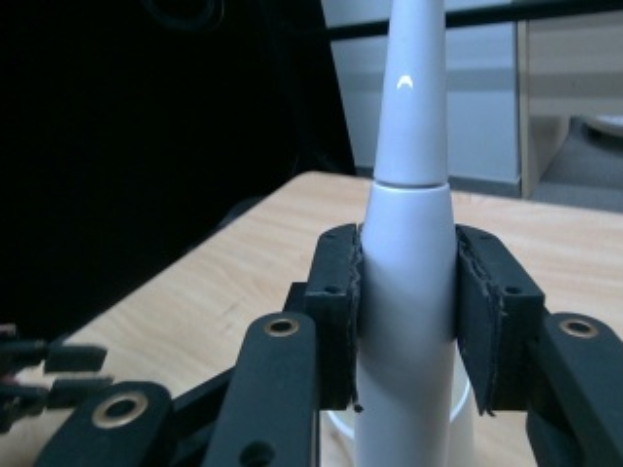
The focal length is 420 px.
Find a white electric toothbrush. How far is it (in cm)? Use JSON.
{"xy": [407, 228], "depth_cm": 8.9}
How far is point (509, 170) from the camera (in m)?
1.445
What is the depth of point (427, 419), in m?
0.101
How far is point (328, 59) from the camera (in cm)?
159.9
